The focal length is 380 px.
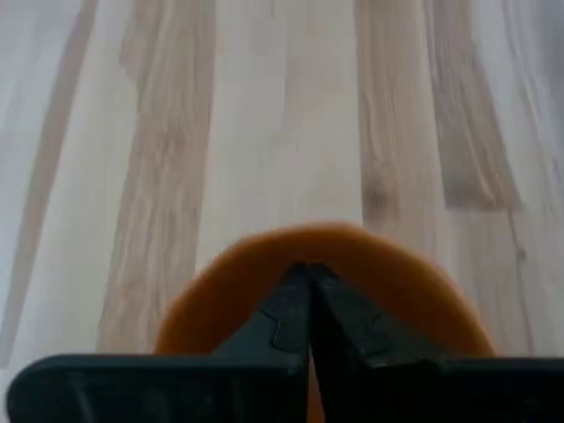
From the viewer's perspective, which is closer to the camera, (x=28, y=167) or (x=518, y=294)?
(x=518, y=294)

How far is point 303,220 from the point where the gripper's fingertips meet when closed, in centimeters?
11.1

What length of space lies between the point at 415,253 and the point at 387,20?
16.8cm

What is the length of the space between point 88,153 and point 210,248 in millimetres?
107

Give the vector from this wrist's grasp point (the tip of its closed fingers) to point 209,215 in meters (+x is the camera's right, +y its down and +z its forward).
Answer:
(-0.051, -0.017, 0.113)

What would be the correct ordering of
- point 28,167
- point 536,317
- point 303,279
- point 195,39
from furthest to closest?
point 195,39 → point 28,167 → point 536,317 → point 303,279

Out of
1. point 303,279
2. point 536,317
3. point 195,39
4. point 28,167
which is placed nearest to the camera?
point 303,279

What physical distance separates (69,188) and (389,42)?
23.1 centimetres

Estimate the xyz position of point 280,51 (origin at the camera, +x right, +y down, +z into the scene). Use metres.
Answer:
(-0.001, -0.112, 0.266)

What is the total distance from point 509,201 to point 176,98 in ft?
0.71

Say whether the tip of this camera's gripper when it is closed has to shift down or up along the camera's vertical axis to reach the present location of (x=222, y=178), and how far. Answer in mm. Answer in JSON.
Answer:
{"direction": "up", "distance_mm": 39}

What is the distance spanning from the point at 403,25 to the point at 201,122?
155mm

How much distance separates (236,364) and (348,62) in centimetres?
25.5

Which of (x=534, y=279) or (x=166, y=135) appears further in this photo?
(x=166, y=135)

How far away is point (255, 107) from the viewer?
25.1 centimetres

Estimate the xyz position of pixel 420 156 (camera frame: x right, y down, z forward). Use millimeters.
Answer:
(82, -32, 227)

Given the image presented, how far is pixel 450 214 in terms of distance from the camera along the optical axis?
0.697 feet

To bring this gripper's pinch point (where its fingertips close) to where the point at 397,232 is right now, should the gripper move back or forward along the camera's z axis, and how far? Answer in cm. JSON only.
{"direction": "forward", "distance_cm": 10.2}

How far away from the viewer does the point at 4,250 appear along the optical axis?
0.22 meters

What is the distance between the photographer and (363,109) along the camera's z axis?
243mm

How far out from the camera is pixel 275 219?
220 millimetres

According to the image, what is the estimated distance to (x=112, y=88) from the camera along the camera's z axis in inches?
10.39

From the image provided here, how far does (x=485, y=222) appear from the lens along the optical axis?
0.686ft

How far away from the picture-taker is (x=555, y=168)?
218mm

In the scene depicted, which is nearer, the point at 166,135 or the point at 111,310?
the point at 111,310

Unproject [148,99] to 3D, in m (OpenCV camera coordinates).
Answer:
(-0.091, -0.077, 0.258)

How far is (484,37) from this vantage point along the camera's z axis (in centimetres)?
25.6
